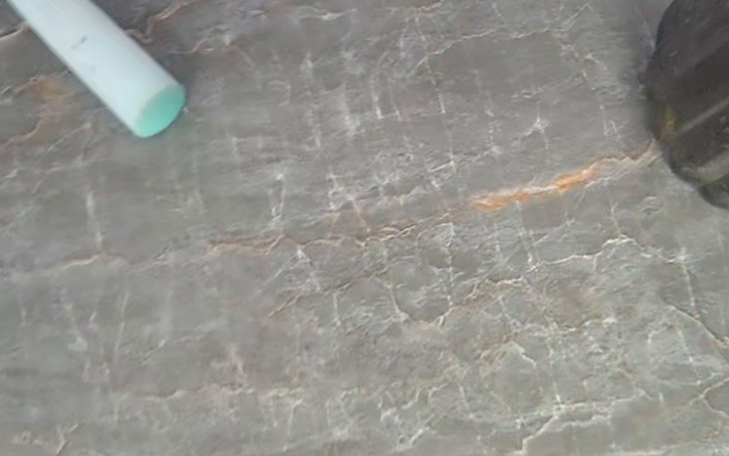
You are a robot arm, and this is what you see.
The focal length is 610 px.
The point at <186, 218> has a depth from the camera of 10.4 inches.
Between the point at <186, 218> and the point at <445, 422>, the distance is 5.3 inches.
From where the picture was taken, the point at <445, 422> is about 9.6 inches away.
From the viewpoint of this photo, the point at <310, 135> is 10.4 inches away.
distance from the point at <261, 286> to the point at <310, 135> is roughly 2.5 inches
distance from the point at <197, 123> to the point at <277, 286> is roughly 2.9 inches
